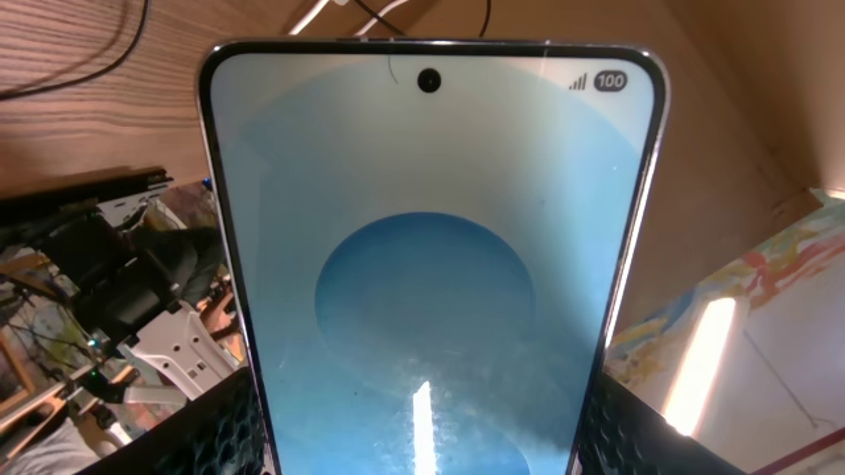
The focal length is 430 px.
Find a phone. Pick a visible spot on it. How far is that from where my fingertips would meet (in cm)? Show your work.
Where the fingertips would meet: pixel (418, 390), depth ≈ 9.5 cm
Phone: pixel (432, 165), depth ≈ 7.1 cm
Forward = object depth − fingertip depth = 7.1 − 9.5 = -2.4 cm
Right of the fingertips ≈ 0.3 cm
Down from the fingertips ≈ -4.6 cm
Total distance = √(forward² + right² + down²) = √((-2.4)² + 0.3² + (-4.6)²) = 5.2 cm
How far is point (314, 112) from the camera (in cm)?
6.8
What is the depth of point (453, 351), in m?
0.085
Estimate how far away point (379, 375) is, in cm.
8.8
